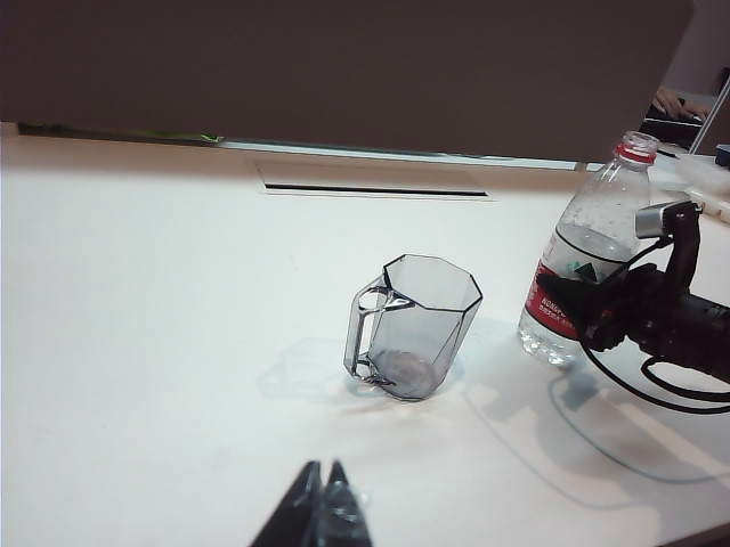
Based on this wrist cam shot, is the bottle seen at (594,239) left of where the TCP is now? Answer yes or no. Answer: no
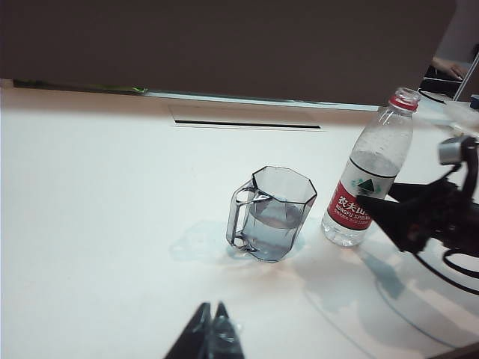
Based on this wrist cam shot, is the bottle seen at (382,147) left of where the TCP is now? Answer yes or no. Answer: no
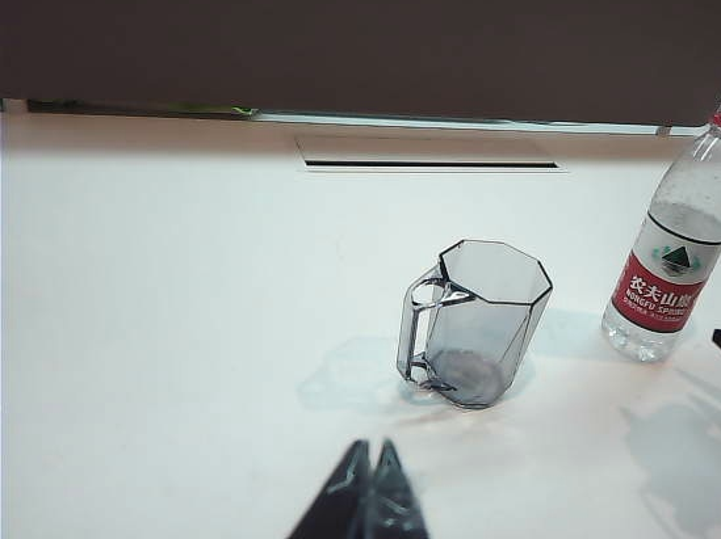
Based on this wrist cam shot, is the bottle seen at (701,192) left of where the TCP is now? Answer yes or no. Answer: no
